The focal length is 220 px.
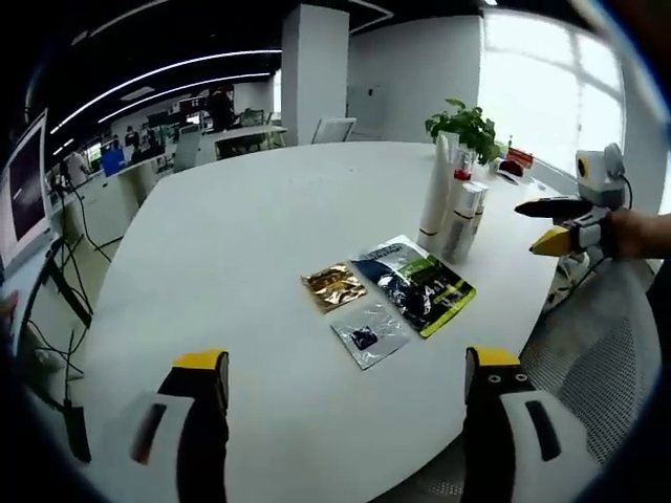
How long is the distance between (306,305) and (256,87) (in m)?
5.578

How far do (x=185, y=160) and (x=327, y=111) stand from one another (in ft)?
6.412

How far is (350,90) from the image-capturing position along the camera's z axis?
3.038 metres

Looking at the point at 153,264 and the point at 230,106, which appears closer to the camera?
the point at 153,264

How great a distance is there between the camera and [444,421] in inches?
5.41

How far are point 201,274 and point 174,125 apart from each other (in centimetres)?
505.9

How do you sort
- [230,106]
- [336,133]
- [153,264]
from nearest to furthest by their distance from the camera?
[153,264], [336,133], [230,106]

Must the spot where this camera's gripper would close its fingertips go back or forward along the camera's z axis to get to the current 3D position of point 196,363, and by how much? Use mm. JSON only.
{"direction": "back", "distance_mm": 47}

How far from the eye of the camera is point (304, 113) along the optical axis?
7.979 feet

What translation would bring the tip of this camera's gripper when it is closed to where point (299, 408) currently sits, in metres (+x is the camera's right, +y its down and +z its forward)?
(-0.033, 0.086, 0.030)

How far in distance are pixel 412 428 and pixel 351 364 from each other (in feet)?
0.286

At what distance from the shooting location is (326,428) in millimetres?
140

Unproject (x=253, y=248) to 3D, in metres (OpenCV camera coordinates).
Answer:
(-0.140, -0.002, 0.335)

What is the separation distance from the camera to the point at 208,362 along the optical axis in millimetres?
80

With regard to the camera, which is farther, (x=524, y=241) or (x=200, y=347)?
(x=524, y=241)

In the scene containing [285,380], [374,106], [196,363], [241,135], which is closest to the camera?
[196,363]

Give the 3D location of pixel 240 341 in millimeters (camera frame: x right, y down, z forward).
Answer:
(-107, 97, 204)

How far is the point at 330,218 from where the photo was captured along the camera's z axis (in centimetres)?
42.0

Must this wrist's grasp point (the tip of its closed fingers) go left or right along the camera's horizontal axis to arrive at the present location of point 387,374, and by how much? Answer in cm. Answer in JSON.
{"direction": "right", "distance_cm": 4.7}

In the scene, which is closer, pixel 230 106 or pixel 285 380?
pixel 285 380

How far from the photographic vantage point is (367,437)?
0.436 feet

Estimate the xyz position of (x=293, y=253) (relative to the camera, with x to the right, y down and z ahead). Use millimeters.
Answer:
(-72, 4, 330)

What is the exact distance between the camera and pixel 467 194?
26.0cm

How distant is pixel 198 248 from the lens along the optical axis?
1.080 ft

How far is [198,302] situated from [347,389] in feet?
0.689

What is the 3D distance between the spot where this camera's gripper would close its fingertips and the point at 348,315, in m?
0.119

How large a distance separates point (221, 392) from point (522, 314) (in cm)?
35.0
